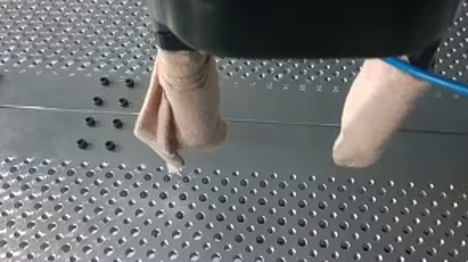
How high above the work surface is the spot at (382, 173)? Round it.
~0 inches
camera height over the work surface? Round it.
~17 inches
